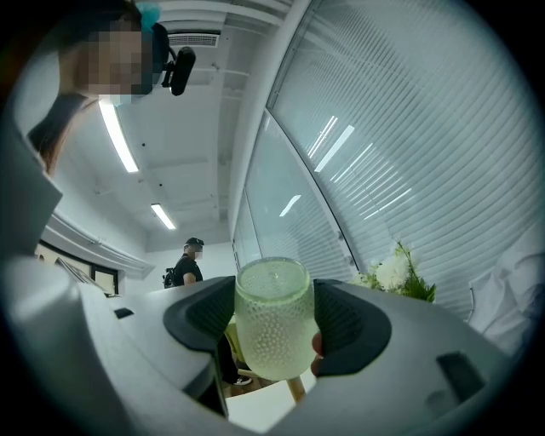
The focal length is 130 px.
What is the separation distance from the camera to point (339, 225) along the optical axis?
487 millimetres

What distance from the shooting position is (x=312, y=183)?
589mm

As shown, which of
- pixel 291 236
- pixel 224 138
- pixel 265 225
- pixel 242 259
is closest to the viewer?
pixel 291 236

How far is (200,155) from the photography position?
216.2cm

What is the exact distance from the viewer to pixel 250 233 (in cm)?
171.2

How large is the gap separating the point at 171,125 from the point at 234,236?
281.3 cm

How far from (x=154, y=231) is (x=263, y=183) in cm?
459.8

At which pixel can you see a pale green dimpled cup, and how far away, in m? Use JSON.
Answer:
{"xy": [272, 321], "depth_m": 0.070}

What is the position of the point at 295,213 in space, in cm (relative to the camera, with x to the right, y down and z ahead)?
(13.0, -1.0, 76.2)

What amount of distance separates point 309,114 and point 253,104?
1008mm

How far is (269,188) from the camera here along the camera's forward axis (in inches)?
41.76

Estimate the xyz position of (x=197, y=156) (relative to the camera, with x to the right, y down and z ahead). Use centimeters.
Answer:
(-148.1, -114.2, 215.4)

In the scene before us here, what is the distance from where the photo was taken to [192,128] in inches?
65.04

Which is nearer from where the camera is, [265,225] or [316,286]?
[316,286]

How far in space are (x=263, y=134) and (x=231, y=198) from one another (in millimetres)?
2115

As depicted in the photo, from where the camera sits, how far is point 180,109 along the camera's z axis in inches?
51.75

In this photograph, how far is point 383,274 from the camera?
0.171 meters

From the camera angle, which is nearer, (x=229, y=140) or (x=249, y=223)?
(x=249, y=223)
